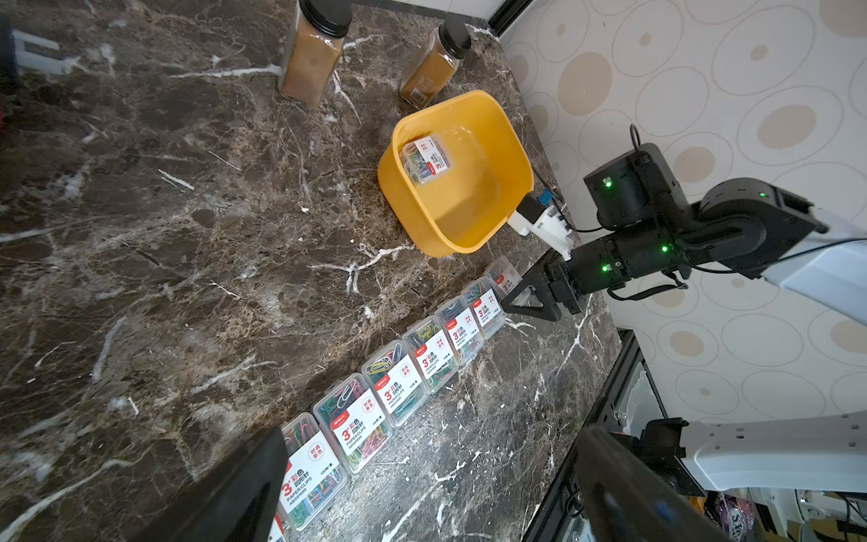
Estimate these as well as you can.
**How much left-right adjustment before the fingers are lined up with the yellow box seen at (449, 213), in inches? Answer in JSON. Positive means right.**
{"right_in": 1.1}

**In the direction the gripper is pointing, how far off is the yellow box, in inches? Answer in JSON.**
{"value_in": 14.2}

